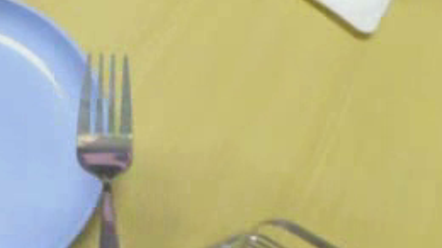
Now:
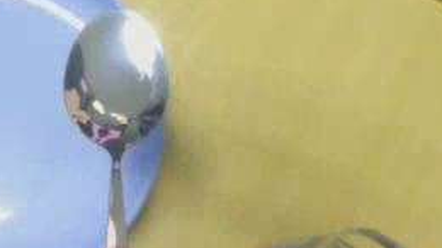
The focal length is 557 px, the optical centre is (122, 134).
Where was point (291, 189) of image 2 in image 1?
[224, 203]
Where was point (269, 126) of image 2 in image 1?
[203, 148]
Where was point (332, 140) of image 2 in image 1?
[259, 160]
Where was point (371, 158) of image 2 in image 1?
[295, 176]
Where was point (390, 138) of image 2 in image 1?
[312, 158]
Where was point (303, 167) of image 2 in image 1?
[234, 184]
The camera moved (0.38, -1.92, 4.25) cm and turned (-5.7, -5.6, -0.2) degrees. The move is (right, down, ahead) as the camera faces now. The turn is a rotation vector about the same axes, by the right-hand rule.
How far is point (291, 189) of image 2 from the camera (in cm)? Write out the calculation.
Same point in image 1: (224, 203)
Lens distortion: too large to triangulate
Depth by eye ≈ 30.2 cm
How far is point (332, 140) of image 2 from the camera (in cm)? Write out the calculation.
Same point in image 1: (259, 160)
Lens distortion: too large to triangulate
Depth by eye ≈ 31.1 cm
